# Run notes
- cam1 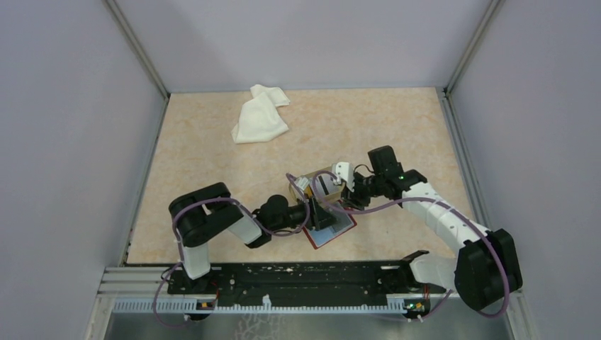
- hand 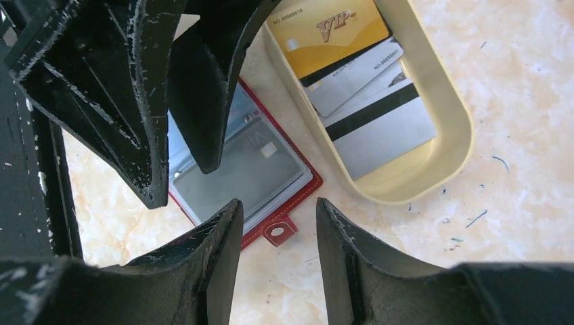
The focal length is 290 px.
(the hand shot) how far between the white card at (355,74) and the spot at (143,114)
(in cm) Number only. 16.8
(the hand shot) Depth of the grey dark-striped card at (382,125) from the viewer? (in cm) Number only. 23.9
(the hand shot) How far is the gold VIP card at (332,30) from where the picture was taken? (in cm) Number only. 22.9
